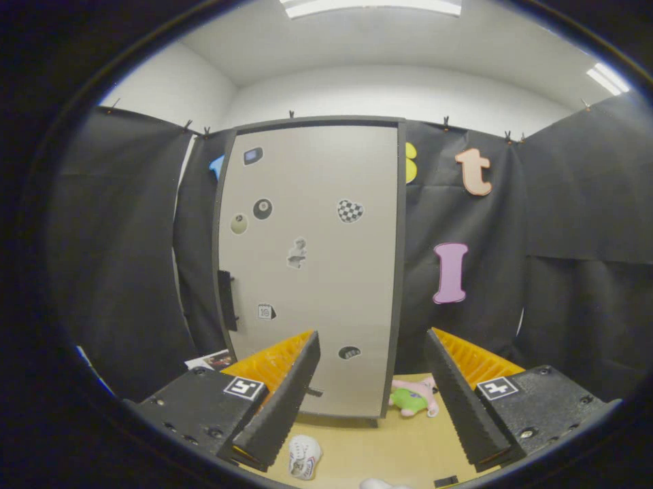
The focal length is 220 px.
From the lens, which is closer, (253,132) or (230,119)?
(253,132)

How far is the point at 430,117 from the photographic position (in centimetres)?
87.3

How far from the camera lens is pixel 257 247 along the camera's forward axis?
44.4 centimetres

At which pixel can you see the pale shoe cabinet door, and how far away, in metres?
(315,272), 0.421 metres

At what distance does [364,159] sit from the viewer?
1.322 ft

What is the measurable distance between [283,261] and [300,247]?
0.048 m

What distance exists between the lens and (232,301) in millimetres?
456

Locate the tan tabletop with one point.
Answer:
[396,442]

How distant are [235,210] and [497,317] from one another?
113.8cm

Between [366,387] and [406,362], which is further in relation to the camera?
[406,362]

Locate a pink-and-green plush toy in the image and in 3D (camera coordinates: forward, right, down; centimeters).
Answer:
(415, 398), at (49.7, 25.8, 58.7)

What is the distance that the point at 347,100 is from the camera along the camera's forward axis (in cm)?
98.8

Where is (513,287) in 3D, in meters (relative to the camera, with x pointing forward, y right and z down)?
(0.713, 0.847, 0.233)

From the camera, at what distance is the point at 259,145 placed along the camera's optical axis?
446 millimetres

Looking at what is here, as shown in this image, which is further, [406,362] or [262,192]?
[406,362]

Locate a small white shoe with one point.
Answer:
(303, 457)

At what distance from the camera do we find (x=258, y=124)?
1.441 feet

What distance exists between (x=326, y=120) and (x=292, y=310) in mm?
469

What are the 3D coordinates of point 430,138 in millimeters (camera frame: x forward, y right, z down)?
(874, 487, -618)

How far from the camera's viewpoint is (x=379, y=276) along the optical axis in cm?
39.9

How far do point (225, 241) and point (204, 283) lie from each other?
0.812 metres
